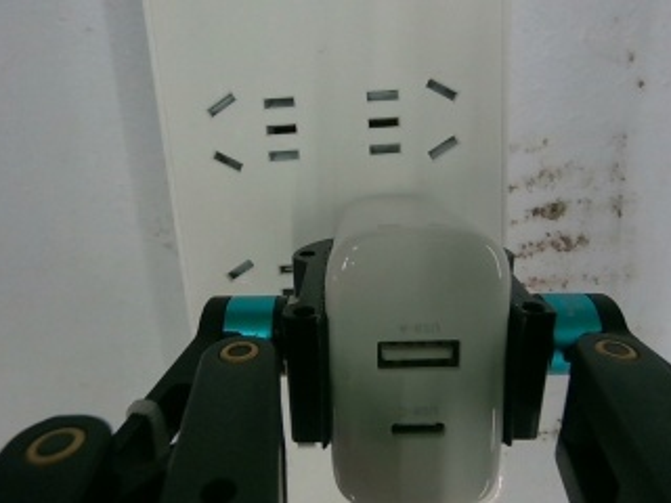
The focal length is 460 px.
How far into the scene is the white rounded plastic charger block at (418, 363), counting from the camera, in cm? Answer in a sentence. Along the camera's viewing axis, the white rounded plastic charger block at (418, 363) is 7.7 centimetres out.
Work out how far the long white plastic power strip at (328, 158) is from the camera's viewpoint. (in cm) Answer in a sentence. The picture puts the long white plastic power strip at (328, 158) at a depth of 11.4 centimetres.
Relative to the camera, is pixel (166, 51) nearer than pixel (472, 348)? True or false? false
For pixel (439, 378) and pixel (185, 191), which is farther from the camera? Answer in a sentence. Between pixel (439, 378) and pixel (185, 191), the more distant from the lens is pixel (185, 191).
